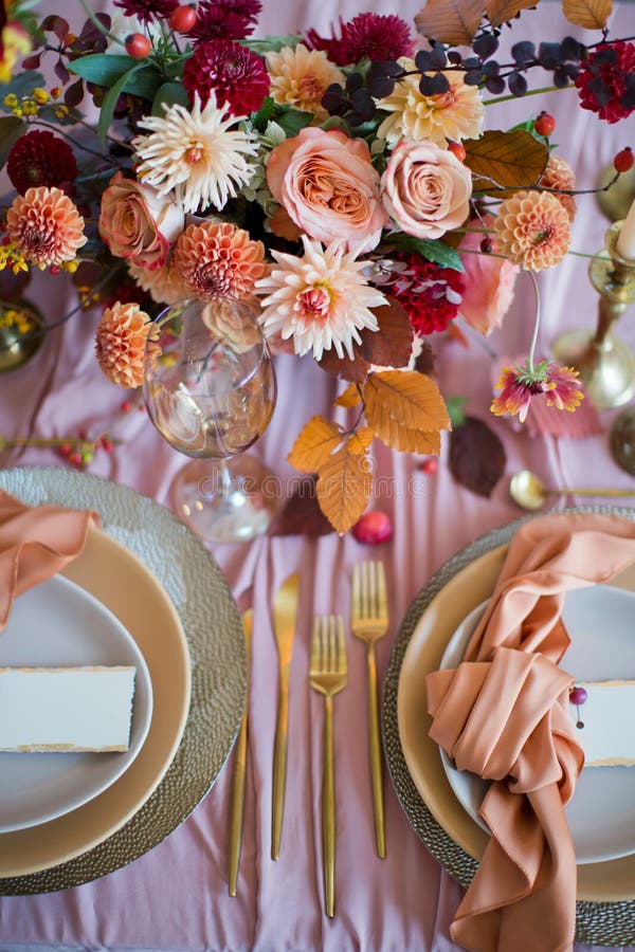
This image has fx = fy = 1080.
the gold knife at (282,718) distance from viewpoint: 78.4 centimeters
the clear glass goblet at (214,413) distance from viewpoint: 75.3 centimeters
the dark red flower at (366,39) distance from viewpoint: 73.0 centimeters
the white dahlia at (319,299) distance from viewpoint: 67.5 centimeters
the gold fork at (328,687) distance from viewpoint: 79.4 centimeters
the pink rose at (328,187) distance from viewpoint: 67.6 centimeters
